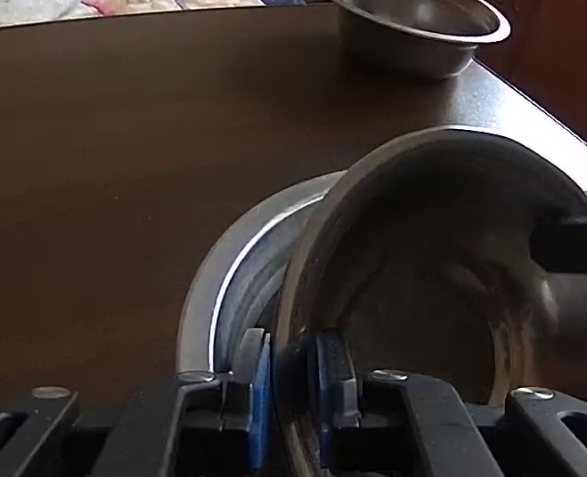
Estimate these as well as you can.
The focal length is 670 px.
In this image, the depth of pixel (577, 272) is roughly 18.0 centimeters.
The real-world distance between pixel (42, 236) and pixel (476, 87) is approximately 30.9 centimeters.
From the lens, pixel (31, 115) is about 32.3 centimeters away.
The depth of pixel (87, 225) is 26.9 centimeters.
